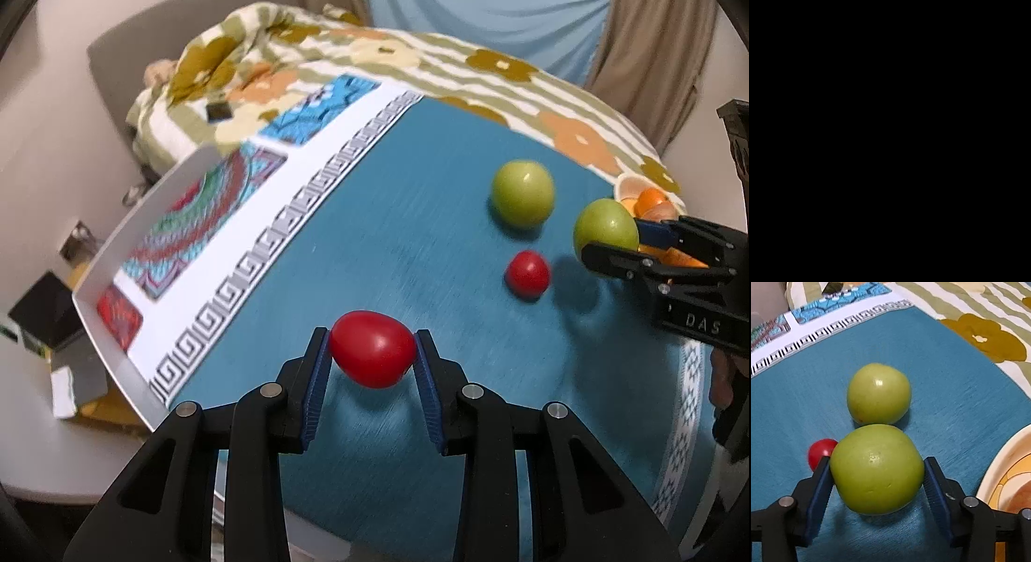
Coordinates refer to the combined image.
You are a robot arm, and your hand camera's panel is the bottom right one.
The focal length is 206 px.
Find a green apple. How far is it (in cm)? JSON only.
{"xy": [876, 474], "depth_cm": 9.7}
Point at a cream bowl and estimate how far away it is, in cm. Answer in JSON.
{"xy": [1027, 436], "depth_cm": 13.2}
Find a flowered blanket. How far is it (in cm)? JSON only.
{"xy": [994, 292], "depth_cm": 69.3}
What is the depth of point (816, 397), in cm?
21.4
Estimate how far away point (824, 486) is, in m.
0.093
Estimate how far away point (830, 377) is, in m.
0.229
